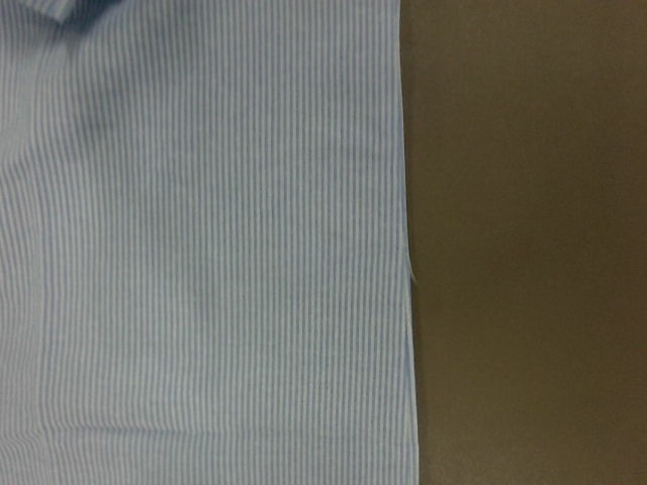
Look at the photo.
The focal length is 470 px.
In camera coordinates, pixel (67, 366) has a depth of 197 mm.
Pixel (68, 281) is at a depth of 194 mm.
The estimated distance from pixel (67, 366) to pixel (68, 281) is 36 mm.
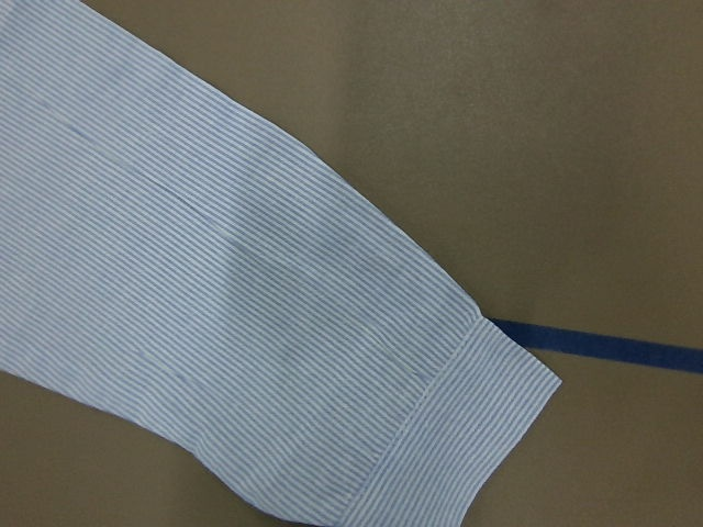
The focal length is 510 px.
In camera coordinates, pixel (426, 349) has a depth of 212 mm.
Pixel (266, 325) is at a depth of 220 mm.
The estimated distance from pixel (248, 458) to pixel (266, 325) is 57 mm.
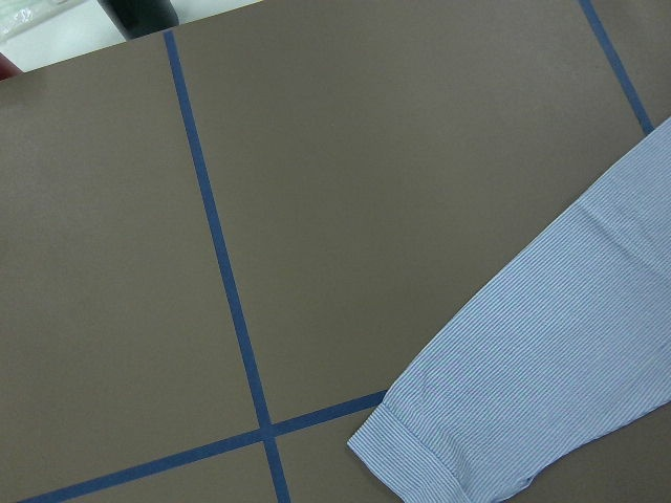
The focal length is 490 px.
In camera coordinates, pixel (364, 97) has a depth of 463 mm.
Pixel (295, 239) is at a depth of 436 mm.
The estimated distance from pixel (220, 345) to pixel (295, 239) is 112 mm.
